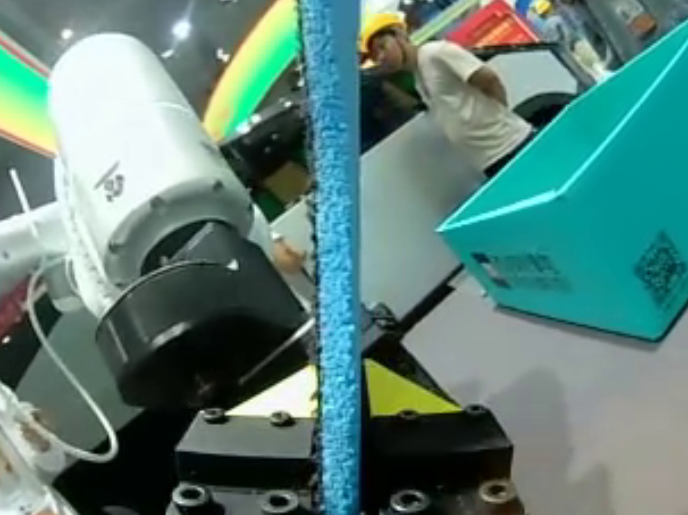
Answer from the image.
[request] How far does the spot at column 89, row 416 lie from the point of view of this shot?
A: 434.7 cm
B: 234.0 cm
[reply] B
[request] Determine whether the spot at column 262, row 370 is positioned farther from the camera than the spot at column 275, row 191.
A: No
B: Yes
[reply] A
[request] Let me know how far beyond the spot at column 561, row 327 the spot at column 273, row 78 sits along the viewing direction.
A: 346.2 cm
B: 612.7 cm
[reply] B
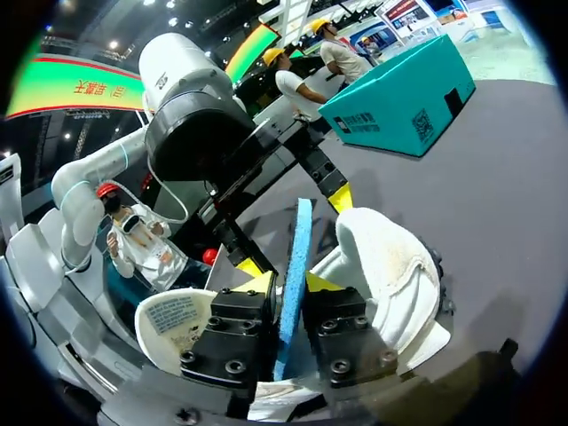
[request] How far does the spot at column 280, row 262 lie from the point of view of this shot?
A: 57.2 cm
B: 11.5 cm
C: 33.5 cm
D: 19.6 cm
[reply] C
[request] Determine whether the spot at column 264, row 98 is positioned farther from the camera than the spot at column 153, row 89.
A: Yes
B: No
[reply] A
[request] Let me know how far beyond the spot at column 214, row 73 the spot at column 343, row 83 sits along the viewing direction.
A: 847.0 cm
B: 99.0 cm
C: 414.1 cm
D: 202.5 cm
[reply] D
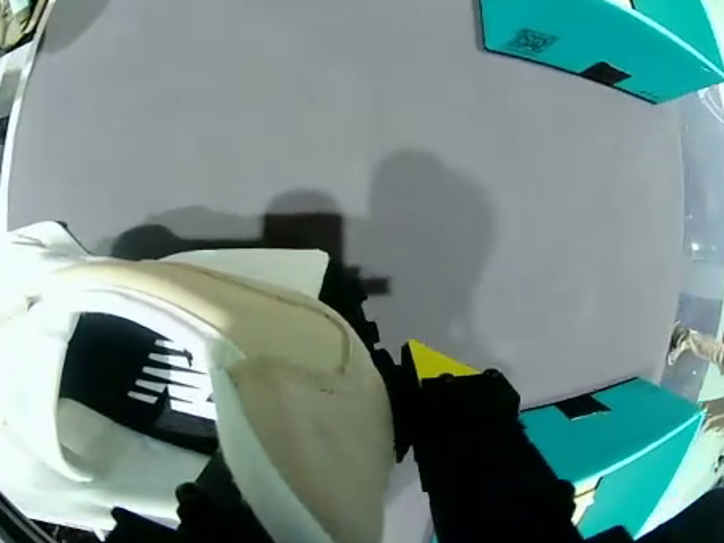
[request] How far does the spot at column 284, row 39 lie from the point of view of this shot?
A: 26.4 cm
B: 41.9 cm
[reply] A
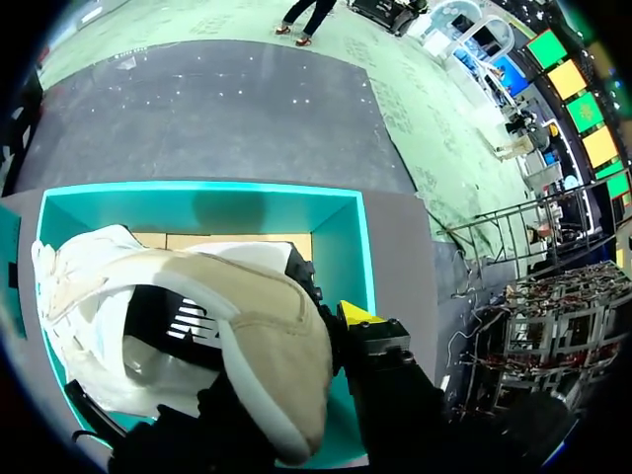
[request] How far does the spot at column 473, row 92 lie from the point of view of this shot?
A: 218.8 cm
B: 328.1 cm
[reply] B
